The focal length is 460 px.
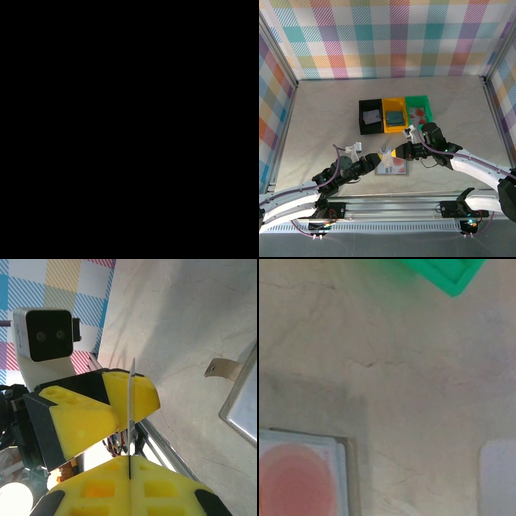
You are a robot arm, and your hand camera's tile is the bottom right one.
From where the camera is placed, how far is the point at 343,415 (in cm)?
28.2

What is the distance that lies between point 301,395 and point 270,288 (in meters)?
0.058

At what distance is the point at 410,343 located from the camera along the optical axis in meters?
0.373

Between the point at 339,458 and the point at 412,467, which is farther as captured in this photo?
the point at 412,467

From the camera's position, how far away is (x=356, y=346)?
12.16 inches

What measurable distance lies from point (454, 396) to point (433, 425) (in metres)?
0.058

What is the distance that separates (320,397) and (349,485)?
2.05 inches

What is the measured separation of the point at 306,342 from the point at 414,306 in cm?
14.3

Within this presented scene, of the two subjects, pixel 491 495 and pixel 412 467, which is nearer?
pixel 491 495

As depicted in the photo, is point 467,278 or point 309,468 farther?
point 467,278

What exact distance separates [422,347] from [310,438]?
0.560 feet

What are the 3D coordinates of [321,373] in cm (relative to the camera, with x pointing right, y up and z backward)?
(-3.7, 0.7, -27.6)

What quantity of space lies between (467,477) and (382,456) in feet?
0.423

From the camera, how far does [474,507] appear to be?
402 millimetres

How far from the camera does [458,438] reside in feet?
1.328

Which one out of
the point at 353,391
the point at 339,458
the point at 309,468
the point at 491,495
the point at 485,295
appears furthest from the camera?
the point at 485,295

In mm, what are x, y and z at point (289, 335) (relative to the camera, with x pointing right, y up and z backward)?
(-51, 27, -263)

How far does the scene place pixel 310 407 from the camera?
0.261 m

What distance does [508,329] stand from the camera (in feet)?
1.972

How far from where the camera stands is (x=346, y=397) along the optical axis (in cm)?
29.0

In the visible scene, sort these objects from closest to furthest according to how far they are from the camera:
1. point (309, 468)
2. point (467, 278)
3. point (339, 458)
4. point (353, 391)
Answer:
point (309, 468)
point (339, 458)
point (353, 391)
point (467, 278)

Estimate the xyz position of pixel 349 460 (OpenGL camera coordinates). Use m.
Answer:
(-0.022, -0.044, -0.276)

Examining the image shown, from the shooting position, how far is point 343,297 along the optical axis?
1.021 feet
